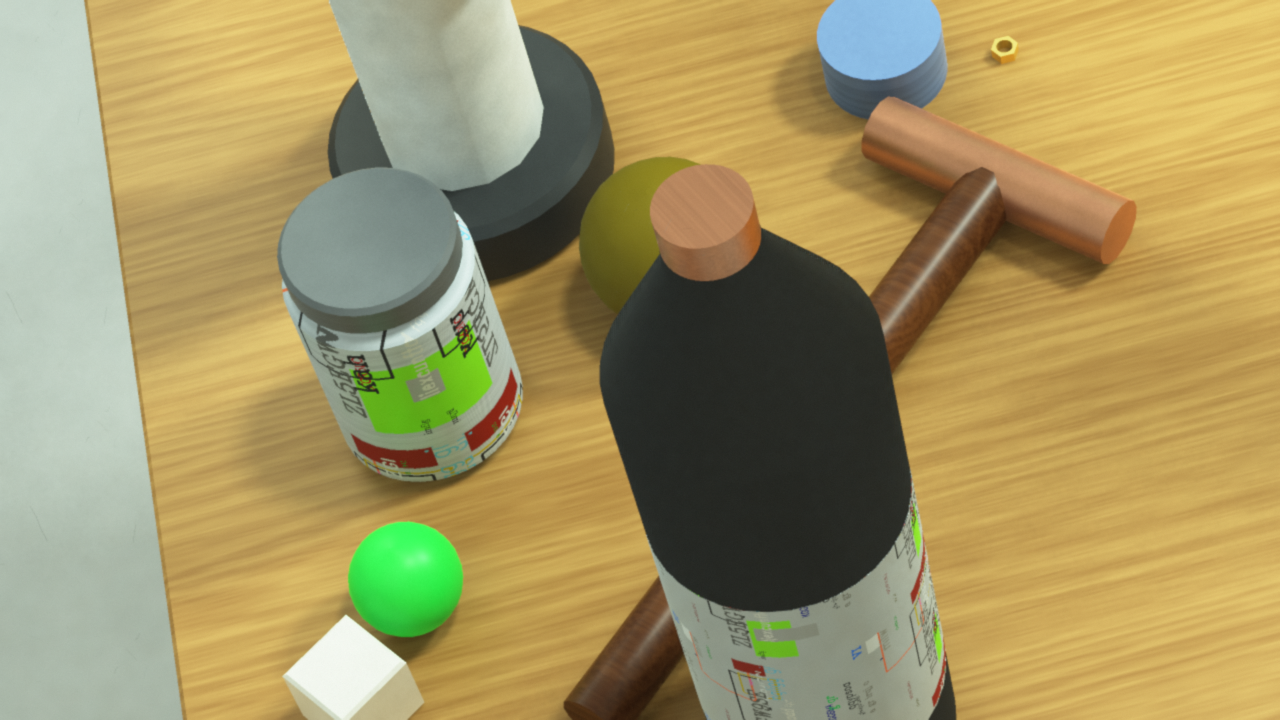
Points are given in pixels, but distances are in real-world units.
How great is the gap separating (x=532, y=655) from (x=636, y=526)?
0.214ft

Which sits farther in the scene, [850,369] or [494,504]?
[494,504]

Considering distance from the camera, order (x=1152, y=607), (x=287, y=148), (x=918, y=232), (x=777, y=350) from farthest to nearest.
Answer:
(x=287, y=148)
(x=918, y=232)
(x=1152, y=607)
(x=777, y=350)

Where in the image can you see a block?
(352, 678)

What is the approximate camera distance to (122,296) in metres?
2.53

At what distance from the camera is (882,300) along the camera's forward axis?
1286 mm

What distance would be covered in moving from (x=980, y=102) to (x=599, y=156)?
0.512 ft

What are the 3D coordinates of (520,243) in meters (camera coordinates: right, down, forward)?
(-0.047, -0.046, 1.336)

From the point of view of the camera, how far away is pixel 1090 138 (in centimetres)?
134.4

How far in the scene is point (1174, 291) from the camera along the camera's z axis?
1296mm

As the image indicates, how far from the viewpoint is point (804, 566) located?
1.05 m

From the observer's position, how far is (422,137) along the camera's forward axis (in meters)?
1.31

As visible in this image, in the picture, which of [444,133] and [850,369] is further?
[444,133]

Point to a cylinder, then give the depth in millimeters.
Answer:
[881, 53], 1353 millimeters

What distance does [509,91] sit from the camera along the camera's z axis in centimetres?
131.3

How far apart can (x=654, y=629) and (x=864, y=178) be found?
23.1 cm

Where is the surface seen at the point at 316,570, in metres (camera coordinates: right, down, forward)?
(-0.124, 0.081, 1.291)

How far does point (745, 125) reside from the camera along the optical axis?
1.38 meters

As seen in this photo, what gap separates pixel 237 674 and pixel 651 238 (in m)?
0.23
